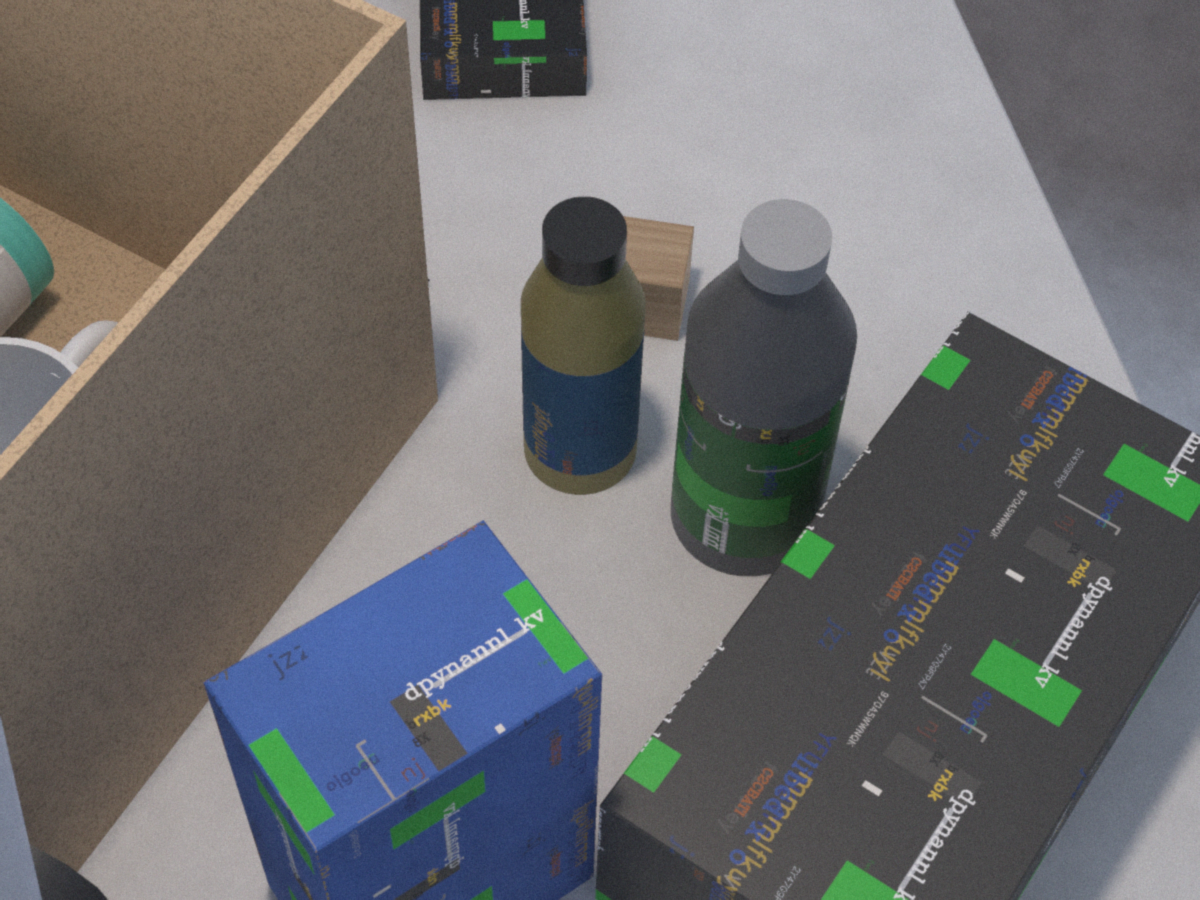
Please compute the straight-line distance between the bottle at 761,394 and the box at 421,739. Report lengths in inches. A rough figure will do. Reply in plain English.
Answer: About 7 inches, straight-line.
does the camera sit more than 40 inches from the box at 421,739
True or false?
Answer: false
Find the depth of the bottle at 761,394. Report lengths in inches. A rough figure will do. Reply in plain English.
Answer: I'd estimate 28 inches.
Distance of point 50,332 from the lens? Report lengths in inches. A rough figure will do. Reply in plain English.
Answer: The depth is 34 inches.
